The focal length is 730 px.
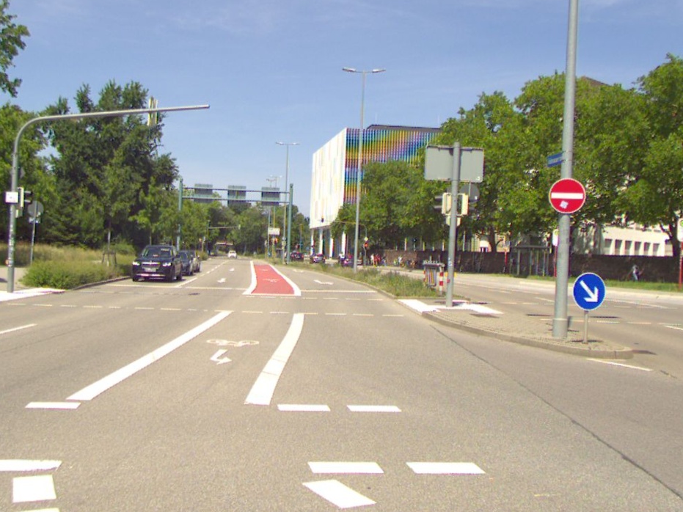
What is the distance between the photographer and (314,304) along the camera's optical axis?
2066 cm

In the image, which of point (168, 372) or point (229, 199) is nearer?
point (168, 372)

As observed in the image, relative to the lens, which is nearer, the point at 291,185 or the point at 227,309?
the point at 227,309

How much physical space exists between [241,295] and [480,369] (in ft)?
47.1

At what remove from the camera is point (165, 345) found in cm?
1110

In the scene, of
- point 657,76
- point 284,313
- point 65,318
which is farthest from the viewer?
point 657,76

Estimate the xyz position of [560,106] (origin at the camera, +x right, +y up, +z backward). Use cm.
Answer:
(1833, 1229, -6617)

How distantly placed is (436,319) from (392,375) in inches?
324

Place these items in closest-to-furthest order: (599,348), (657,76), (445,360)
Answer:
(445,360) → (599,348) → (657,76)

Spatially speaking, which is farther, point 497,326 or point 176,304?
point 176,304

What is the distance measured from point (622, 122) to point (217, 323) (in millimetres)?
54283

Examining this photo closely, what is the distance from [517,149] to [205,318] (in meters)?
55.5

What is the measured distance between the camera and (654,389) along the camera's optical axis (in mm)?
8860

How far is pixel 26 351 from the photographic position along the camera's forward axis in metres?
9.79

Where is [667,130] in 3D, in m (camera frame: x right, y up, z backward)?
(23.55, 8.85, -58.22)

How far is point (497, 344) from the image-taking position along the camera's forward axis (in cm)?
1276

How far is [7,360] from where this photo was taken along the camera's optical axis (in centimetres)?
905

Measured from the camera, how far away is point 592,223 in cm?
7907

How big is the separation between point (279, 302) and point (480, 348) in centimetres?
1004

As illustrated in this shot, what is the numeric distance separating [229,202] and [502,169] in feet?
82.3

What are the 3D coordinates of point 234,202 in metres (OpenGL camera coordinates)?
(-10.38, 5.03, -69.55)

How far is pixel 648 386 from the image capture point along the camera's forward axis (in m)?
9.13

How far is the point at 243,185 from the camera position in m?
69.8
